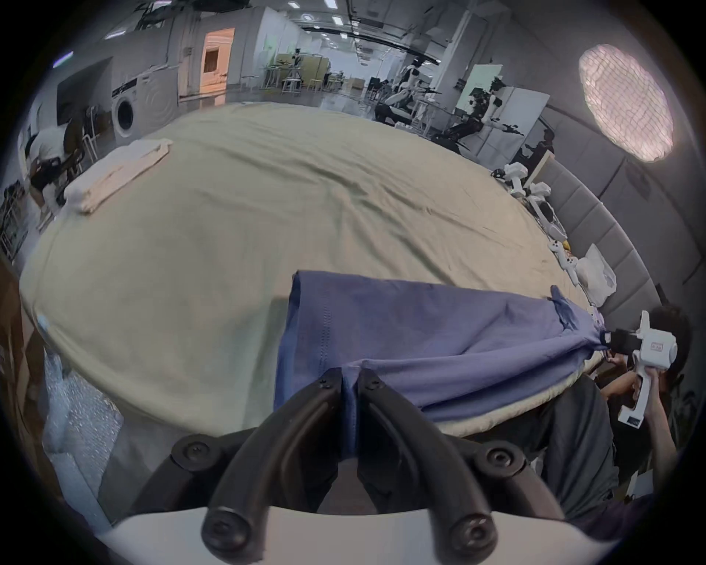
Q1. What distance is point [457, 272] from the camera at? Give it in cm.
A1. Roughly 27.3 cm.

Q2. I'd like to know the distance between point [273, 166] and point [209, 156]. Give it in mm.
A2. Looks like 151 mm.

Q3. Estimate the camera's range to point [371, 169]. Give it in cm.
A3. Estimated at 39.1 cm.

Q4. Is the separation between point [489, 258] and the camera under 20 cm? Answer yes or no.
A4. no

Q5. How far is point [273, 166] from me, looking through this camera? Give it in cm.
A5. 31.0 cm from the camera.

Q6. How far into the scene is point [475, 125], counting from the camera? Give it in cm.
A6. I'd say 184.7 cm.

